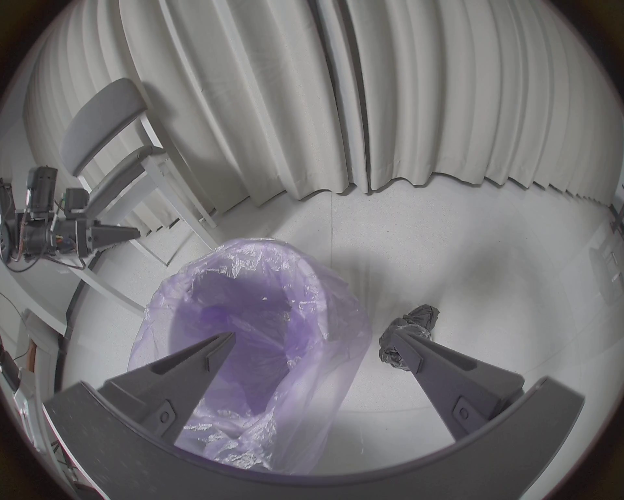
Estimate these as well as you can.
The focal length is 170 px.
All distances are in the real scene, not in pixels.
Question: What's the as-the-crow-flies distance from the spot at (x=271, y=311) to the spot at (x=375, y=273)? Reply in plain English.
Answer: 0.276 m

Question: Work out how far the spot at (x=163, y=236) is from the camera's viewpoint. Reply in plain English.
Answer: Somewhere near 0.889 m.

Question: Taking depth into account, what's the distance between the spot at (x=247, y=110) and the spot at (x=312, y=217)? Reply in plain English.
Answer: About 0.479 m, straight-line.

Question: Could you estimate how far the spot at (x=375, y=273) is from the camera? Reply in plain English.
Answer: Looks like 0.421 m.

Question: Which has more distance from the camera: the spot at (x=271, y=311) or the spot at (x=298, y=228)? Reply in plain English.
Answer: That would be the spot at (x=298, y=228).

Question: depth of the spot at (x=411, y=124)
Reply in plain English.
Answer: Depth: 0.436 m.

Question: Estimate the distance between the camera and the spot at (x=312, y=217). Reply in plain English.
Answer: The depth is 0.624 m.

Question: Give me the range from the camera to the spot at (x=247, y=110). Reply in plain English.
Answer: Its depth is about 0.482 m.

